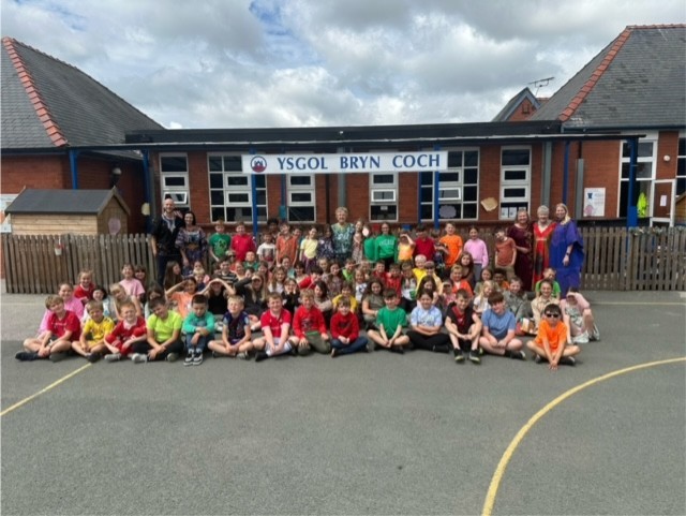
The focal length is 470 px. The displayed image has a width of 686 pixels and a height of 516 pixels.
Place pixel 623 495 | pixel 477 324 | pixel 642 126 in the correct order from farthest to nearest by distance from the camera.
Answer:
pixel 642 126 → pixel 477 324 → pixel 623 495

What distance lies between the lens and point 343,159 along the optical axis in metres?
10.5

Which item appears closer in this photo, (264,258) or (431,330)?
(431,330)

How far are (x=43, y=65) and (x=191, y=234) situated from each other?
1362 centimetres

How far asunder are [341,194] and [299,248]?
21.5 feet

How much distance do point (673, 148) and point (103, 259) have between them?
17225 millimetres

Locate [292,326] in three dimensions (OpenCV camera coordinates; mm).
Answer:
(-742, 1000, 6883)

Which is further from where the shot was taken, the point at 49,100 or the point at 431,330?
the point at 49,100

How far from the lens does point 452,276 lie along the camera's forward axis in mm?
7805

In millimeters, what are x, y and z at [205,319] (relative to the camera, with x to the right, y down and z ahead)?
(-1928, 855, 6613)

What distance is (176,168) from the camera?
1595 centimetres

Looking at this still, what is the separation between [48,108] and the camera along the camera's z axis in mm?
14320

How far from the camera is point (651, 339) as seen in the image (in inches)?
275

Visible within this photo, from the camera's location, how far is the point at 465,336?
6.43 m

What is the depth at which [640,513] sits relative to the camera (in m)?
3.10

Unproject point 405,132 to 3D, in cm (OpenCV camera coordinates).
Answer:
(198, -395, 1489)

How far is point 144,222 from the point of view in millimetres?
17250

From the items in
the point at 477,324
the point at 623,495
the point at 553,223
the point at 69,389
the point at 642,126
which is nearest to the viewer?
the point at 623,495

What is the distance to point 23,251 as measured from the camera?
420 inches

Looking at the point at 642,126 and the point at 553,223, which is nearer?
the point at 553,223

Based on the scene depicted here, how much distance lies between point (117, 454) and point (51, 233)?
8.67 m

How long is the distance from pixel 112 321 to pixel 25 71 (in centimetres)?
1331

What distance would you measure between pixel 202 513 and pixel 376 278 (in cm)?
493
